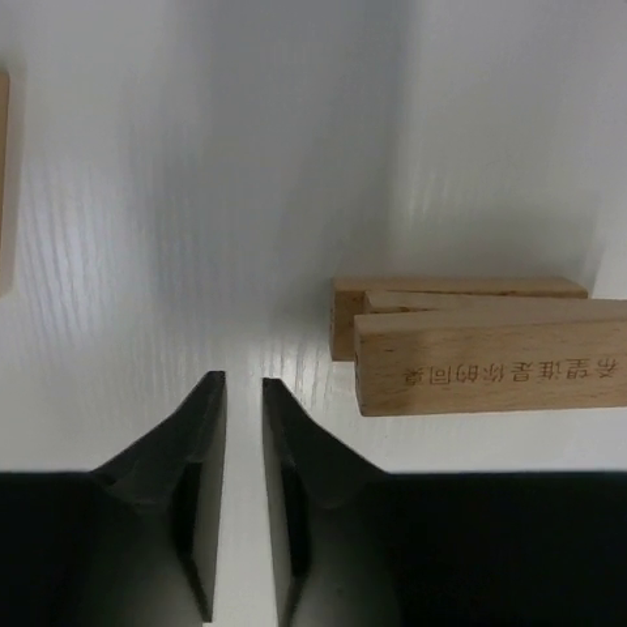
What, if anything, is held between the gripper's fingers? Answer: Nothing
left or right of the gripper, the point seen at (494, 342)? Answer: right
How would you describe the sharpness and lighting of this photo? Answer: The image is somewhat soft, with muted lighting and hazy reflections on the pale surface.
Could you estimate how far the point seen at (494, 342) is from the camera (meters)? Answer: roughly 0.129m
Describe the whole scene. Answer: Several wooden blocks lie close together on a shiny, pale surface at the right, and the front one has Chinese characters printed on it, appearing upside down. Part of another wooden piece shows at the left edge. Two dark gripper fingers reach in from the bottom.
